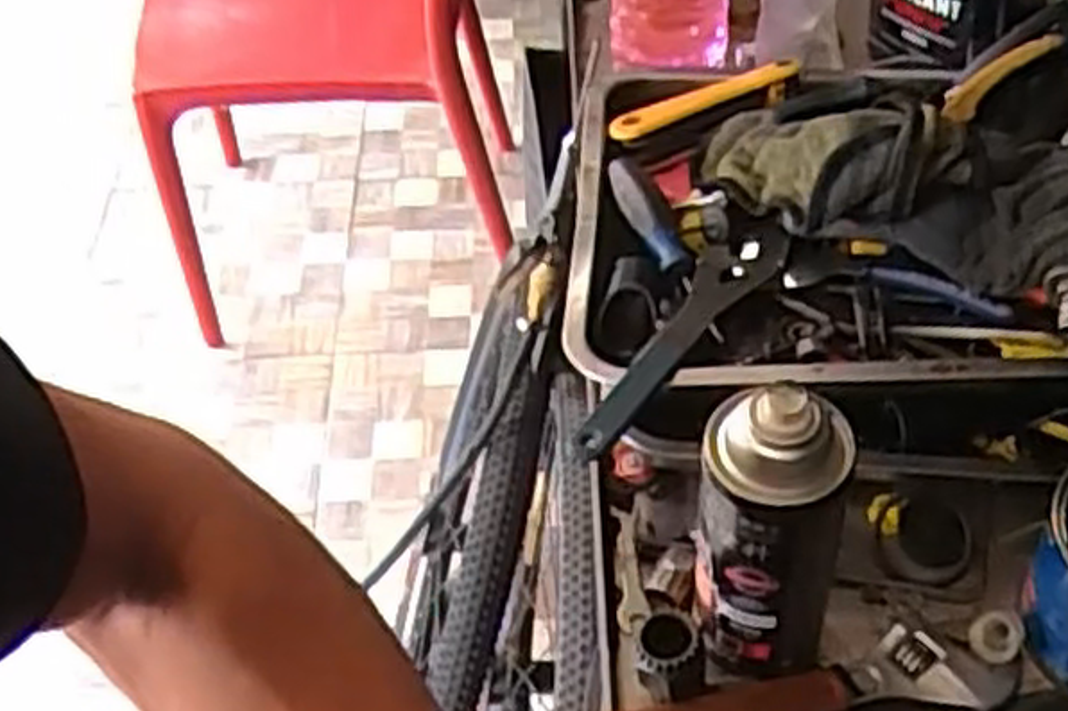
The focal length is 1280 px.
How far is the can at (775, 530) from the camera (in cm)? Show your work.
Edge pixels: (784, 383), (760, 677)
Real size: about 13.3 cm
Size in the image = sqrt((784 - 760)^2 + (677 - 383)^2) = 295 px
Distance from the camera = focal length * real size / size in the image = 1280 * 13.3 / 295 = 57.7 cm
